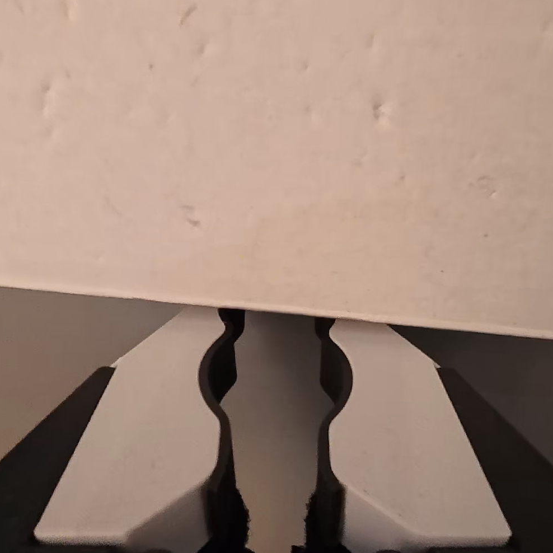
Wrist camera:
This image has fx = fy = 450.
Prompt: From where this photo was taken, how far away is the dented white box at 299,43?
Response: That's 8.6 cm.

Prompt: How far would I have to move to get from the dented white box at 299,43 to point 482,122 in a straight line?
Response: It's about 3.7 cm.

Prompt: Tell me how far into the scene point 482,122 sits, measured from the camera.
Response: Approximately 8.6 cm.

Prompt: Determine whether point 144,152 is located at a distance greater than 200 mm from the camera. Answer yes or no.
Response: no

